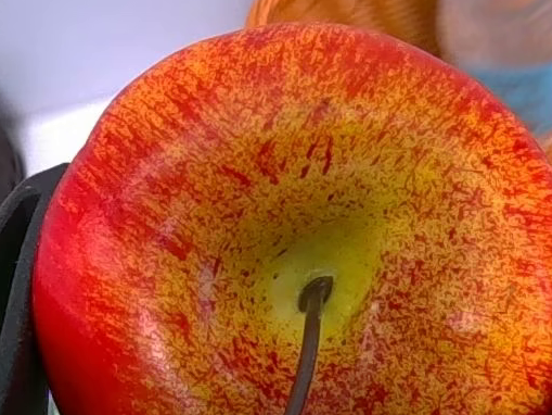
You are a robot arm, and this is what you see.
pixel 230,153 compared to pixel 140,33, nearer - pixel 230,153
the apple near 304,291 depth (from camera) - 0.09 meters
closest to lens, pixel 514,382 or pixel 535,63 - pixel 514,382
